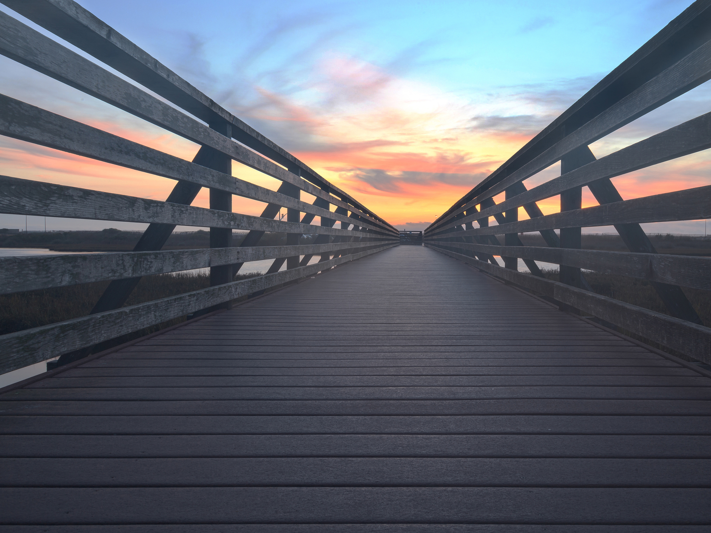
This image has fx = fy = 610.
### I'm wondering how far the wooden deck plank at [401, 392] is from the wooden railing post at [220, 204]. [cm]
191

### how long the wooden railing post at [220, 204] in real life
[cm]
110

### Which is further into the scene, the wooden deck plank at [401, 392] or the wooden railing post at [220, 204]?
wooden railing post

